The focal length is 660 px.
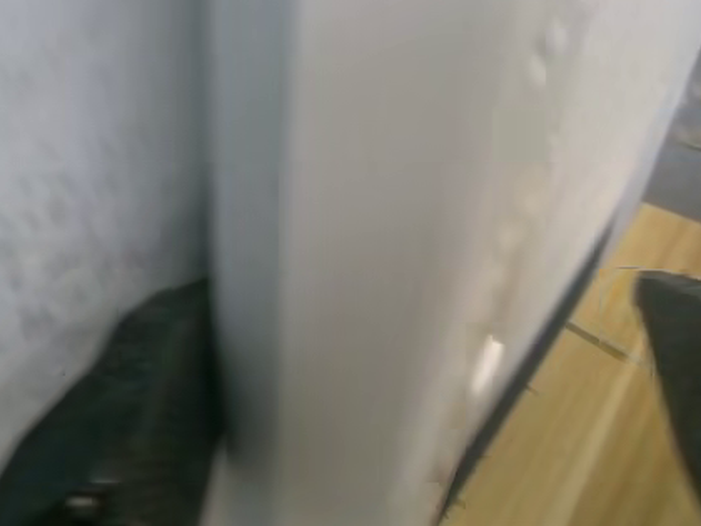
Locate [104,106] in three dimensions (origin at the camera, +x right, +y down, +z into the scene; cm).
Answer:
(-2.6, -1.6, 6.9)

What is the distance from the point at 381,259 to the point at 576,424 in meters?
0.36

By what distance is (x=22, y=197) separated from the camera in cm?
6.9

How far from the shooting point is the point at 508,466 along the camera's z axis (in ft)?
1.21

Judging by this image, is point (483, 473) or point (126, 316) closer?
point (126, 316)

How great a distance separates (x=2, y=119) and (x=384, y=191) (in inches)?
1.51

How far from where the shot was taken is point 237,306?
79mm

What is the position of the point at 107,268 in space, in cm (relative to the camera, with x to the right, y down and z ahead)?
(-2.8, 0.0, 7.7)

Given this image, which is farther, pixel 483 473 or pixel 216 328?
pixel 483 473

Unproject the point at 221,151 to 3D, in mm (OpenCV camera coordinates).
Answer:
(-14, -12, 73)

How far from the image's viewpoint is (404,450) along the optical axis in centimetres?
9.0

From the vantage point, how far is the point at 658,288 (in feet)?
0.29

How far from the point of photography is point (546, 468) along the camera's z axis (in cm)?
36.9

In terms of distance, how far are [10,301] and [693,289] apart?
84 millimetres

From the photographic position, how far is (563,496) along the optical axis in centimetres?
35.5

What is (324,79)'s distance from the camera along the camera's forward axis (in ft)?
0.20

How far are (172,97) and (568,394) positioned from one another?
1.279 ft

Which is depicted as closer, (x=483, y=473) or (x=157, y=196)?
(x=157, y=196)

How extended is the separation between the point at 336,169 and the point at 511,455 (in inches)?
13.55

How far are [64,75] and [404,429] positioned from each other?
0.06m

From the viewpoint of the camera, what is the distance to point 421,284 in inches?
2.99
